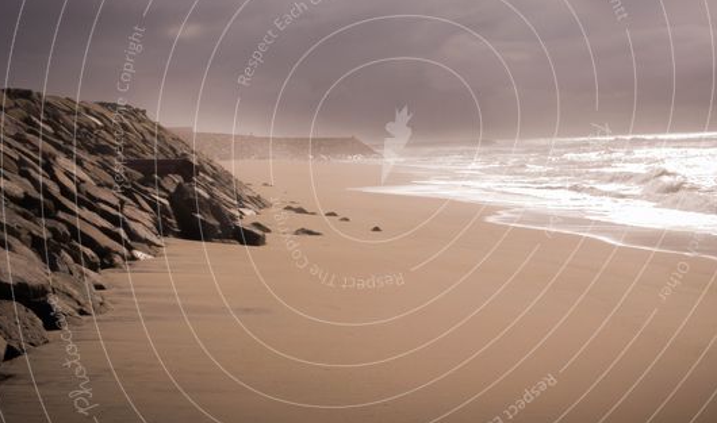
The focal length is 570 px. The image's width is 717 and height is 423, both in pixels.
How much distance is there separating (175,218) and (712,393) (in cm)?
1181

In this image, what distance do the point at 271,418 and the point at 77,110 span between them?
16551 mm

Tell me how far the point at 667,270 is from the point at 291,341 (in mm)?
8562

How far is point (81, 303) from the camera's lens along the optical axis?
8.30 metres

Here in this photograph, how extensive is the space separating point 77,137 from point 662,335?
16.3m

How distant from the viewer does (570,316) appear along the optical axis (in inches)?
354

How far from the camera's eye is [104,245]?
10812 millimetres

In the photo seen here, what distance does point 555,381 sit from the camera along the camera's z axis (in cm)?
684

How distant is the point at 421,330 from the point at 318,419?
8.72 ft

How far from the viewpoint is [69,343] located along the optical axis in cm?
728

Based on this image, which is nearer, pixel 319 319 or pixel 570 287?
pixel 319 319

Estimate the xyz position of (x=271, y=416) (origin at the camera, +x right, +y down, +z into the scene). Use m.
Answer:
(-0.91, 2.18, 6.23)

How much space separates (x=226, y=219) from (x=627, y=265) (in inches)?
374

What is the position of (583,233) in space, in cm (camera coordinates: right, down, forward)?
(686, 66, 1690)

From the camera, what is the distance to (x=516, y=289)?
10647mm

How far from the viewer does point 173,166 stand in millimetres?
17143

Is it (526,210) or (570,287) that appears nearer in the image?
(570,287)

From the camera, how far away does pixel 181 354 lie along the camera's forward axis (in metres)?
7.30

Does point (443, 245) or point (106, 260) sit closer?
point (106, 260)

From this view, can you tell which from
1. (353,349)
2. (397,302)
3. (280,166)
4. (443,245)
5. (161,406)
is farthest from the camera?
(280,166)

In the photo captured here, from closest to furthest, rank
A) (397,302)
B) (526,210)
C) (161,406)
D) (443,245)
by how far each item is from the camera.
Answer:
(161,406) < (397,302) < (443,245) < (526,210)

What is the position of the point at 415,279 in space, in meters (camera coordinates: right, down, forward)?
(1.18, 1.36, 11.50)

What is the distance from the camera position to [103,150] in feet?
58.6
